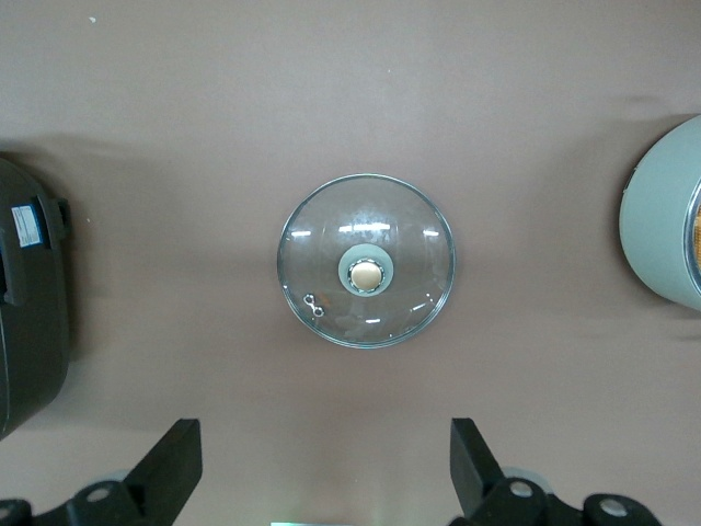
Before I do anything, I need to know how wide the lid @ (366,252) is.

approx. 236 mm

